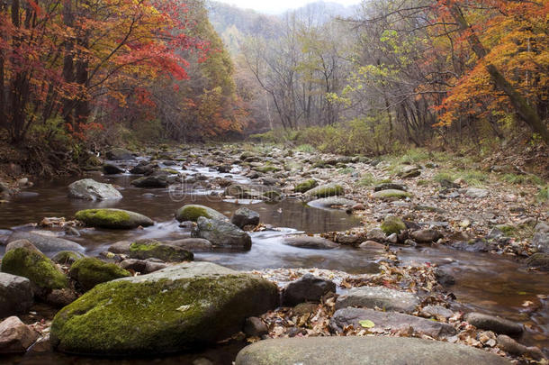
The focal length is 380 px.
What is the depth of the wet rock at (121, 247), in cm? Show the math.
Edges: (108, 247), (130, 247)
Physical size ≈ 29.0 cm
Size in the image = 130 - 108 = 22 px
Distance from the camera = focal length * physical size / size in the image = 380 * 29.0 / 22 = 500.9 cm
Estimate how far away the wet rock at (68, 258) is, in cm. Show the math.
Edges: (52, 257), (84, 257)
Physical size ≈ 36.5 cm
Size in the image = 84 - 52 = 32 px
Distance from the camera = focal length * physical size / size in the image = 380 * 36.5 / 32 = 433.4 cm
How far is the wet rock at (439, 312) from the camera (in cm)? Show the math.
Edges: (422, 308), (453, 315)
Physical size ≈ 28.4 cm
Size in the image = sqrt((453 - 422)^2 + (315 - 308)^2) = 32 px
Distance from the camera = focal length * physical size / size in the image = 380 * 28.4 / 32 = 337.2 cm
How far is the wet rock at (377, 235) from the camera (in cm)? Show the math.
Edges: (366, 235), (386, 235)
Physical size ≈ 31.0 cm
Size in the image = 386 - 366 = 20 px
Distance from the camera = focal length * physical size / size in the image = 380 * 31.0 / 20 = 589.0 cm
